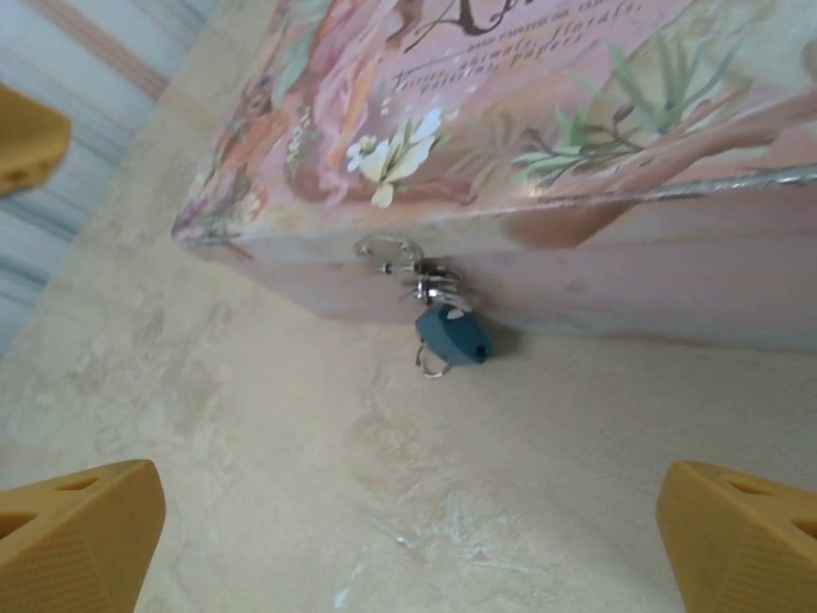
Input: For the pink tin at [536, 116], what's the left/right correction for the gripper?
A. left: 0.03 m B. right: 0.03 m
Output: B.
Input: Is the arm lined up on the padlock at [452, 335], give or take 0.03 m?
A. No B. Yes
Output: B.
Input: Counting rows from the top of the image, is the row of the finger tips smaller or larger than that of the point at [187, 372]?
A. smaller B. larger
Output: B.
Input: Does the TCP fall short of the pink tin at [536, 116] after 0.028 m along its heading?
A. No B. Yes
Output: B.
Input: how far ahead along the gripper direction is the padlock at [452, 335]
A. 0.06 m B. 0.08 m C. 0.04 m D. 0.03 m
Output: B.
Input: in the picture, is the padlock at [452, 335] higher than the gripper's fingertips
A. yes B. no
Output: A.
